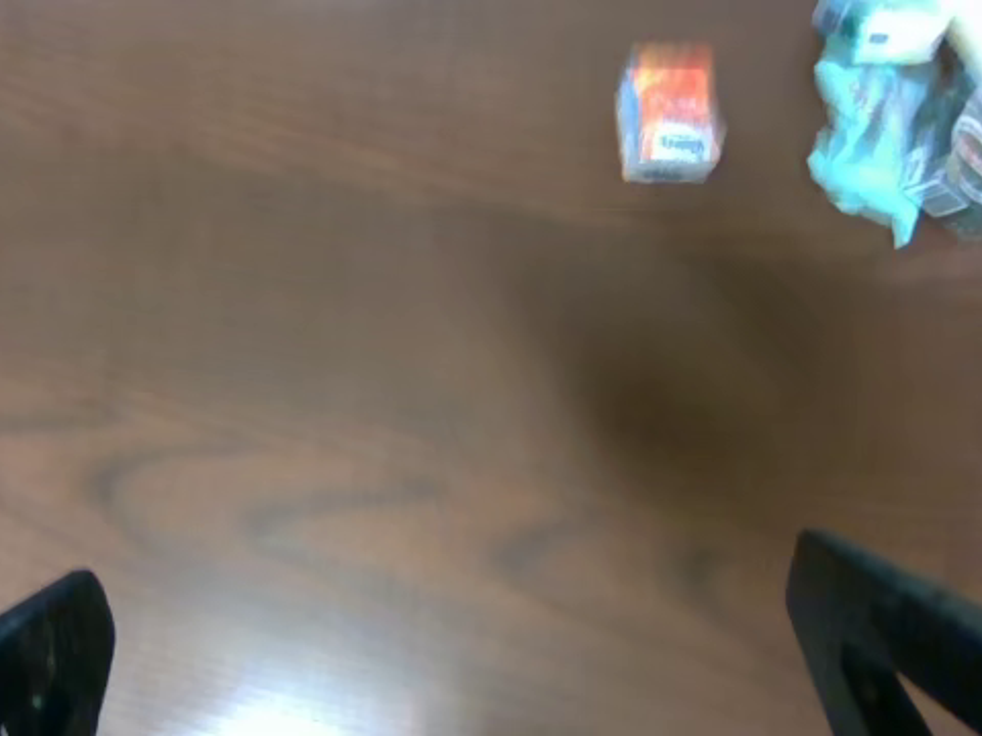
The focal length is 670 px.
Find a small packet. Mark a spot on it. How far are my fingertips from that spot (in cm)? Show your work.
Where the fingertips would meet: at (426, 608), depth ≈ 9.5 cm
Small packet: at (667, 121), depth ≈ 41.0 cm
Forward = object depth − fingertip depth = 41.0 − 9.5 = 31.5 cm
Right of the fingertips ≈ 14.9 cm
Down from the fingertips ≈ -18.6 cm
Distance = √(forward² + right² + down²) = √(31.5² + 14.9² + (-18.6)²) = 39.5 cm
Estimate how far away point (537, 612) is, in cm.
35.0
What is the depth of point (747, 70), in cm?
45.9
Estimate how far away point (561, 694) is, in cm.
33.6
